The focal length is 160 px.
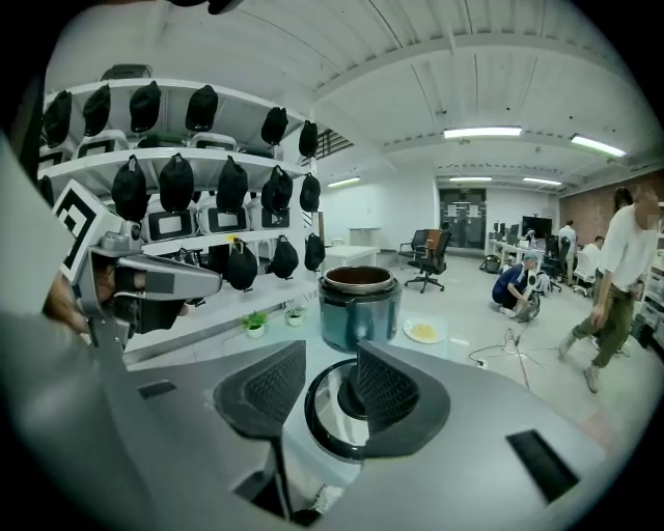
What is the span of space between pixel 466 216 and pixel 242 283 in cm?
610.2

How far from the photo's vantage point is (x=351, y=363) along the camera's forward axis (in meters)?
0.360

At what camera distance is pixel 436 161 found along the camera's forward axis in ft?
10.614

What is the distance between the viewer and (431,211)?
3635 mm

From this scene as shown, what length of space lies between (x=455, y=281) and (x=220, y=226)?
11.945 ft

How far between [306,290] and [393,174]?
4508 mm

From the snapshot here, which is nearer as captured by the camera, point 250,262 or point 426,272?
point 250,262

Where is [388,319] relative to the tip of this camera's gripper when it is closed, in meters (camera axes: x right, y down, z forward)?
(0.171, 0.097, 0.301)

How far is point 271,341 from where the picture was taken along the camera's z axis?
0.497 m

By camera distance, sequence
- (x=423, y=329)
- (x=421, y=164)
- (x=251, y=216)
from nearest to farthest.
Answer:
(x=423, y=329) → (x=251, y=216) → (x=421, y=164)

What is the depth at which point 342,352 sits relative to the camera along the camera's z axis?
17.54 inches

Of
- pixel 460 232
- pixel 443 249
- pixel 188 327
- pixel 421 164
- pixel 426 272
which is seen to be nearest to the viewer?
pixel 188 327

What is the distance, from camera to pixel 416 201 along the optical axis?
3793mm

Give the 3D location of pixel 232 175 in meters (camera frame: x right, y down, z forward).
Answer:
(-0.431, -0.405, 0.577)

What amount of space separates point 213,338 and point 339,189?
5.334 m

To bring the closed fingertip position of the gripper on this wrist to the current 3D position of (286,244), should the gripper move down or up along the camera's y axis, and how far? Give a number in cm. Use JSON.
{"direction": "up", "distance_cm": 18.0}

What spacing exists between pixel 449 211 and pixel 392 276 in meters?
5.694

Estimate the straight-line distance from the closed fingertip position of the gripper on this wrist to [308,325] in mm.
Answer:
525

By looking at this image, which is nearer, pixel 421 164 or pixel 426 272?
pixel 426 272

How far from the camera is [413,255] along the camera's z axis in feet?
10.797

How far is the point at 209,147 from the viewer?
649 mm

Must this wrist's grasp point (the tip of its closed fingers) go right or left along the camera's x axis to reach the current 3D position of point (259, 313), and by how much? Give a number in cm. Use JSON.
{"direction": "left", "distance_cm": 25.1}

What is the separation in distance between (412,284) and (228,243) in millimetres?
2883

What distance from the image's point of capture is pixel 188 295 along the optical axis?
0.121m

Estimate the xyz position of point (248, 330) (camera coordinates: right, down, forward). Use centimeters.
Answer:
(-28.6, 22.6, 49.4)

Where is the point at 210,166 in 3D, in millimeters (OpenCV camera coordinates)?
(-638, -534, 629)

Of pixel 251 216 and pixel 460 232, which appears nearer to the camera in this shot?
pixel 251 216
